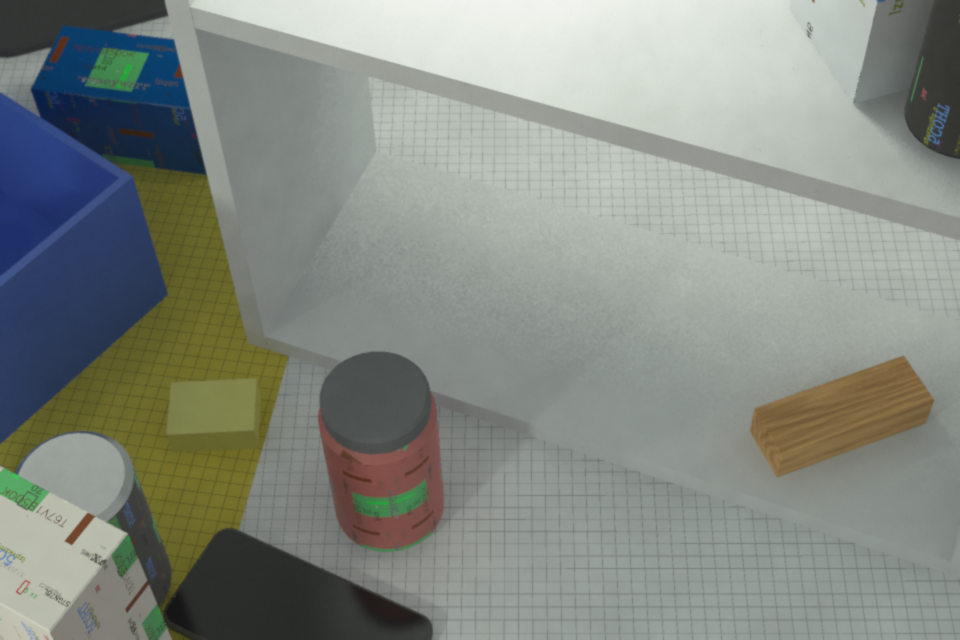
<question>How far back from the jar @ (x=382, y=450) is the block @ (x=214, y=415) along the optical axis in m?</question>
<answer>0.129</answer>
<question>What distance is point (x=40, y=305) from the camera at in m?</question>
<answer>0.967</answer>
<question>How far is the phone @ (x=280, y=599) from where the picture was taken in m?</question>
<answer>0.924</answer>
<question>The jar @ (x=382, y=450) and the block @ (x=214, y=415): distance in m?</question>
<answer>0.172</answer>
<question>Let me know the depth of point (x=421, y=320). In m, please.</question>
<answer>1.037</answer>
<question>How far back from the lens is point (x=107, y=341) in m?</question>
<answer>1.043</answer>
